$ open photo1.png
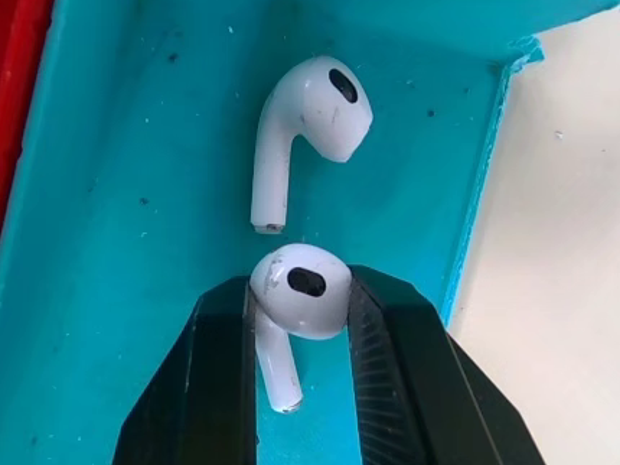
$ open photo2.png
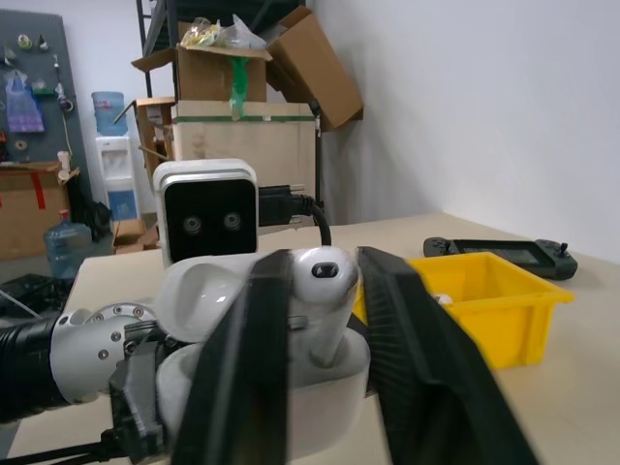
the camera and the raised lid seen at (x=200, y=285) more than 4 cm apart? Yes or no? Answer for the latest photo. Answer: Yes.
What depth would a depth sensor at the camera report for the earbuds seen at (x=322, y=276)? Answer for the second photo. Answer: Around 8.8 cm.
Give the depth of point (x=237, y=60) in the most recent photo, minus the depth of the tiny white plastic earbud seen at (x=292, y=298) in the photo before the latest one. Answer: 93.0 cm.
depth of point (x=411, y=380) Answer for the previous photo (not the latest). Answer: Around 6.8 cm.
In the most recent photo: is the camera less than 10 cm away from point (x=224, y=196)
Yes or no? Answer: No.
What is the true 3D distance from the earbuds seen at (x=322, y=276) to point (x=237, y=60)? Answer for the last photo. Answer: Around 106.5 cm.
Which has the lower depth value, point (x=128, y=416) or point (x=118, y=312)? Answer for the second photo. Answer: Point (x=128, y=416).
